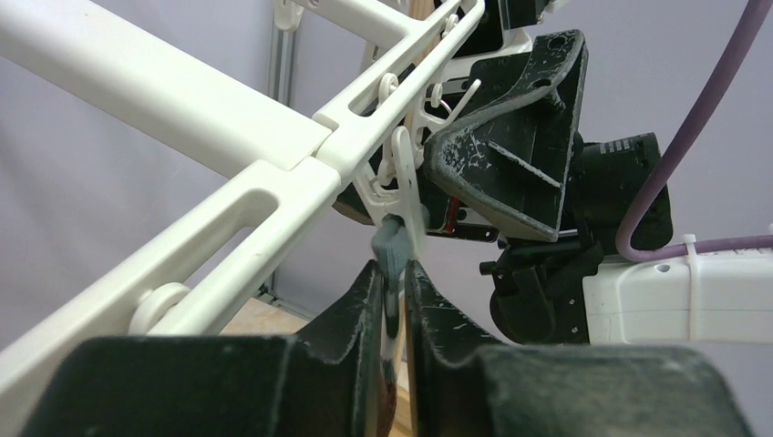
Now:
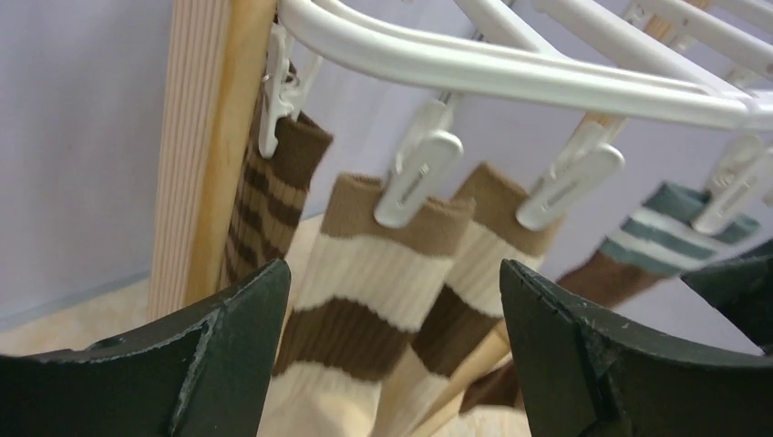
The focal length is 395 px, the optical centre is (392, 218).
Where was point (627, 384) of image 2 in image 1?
on the gripper
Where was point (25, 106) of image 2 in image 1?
out of view
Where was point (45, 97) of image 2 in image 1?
out of view
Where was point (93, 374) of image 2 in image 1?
on the gripper
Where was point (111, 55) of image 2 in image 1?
out of view
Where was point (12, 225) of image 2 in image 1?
out of view
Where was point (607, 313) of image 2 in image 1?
on the gripper
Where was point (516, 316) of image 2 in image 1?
on the gripper
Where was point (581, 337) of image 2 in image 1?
on the gripper
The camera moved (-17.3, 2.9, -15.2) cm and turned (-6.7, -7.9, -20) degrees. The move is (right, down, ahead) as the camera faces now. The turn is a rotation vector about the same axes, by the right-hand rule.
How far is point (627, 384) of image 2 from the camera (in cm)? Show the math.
In image 1: it moves with the camera, so can't triangulate
Depth ≈ 6.7 cm
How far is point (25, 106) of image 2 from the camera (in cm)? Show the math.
In image 1: out of view, so can't triangulate
Depth ≈ 30.9 cm
